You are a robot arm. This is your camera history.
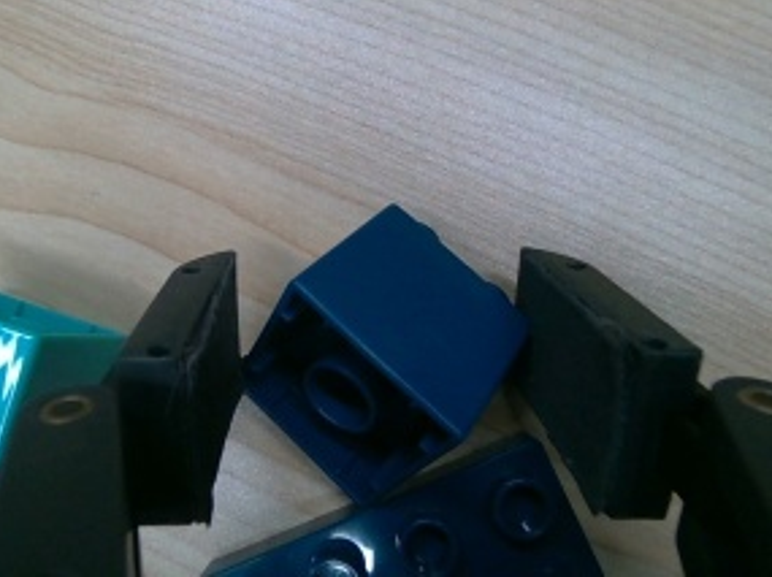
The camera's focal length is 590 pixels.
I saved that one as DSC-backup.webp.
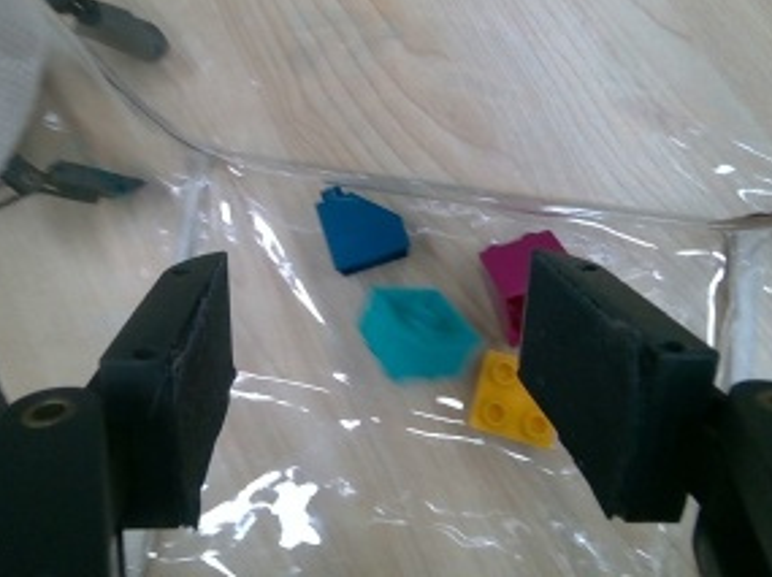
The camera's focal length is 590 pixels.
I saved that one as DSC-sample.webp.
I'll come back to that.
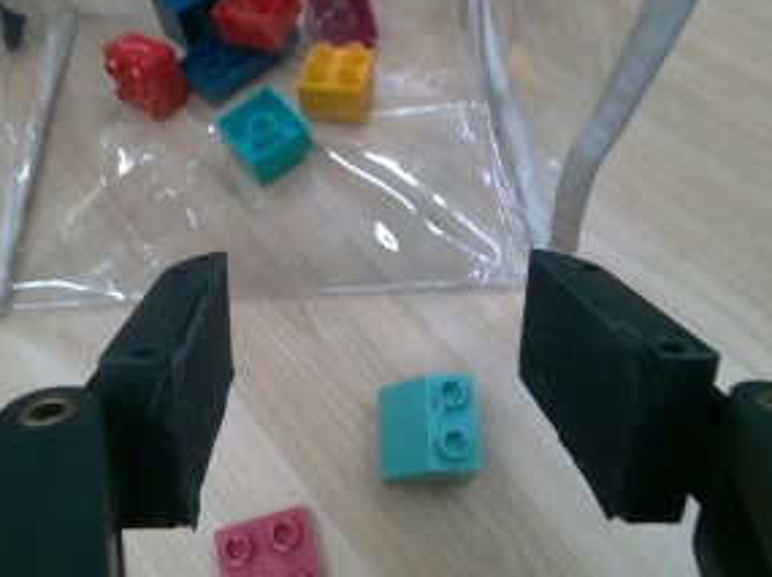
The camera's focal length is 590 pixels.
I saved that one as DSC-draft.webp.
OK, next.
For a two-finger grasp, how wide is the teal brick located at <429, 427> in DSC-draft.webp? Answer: I'd put it at 1.3 inches.
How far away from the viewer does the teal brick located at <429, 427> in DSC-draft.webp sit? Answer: It's roughly 7.4 inches from the lens.
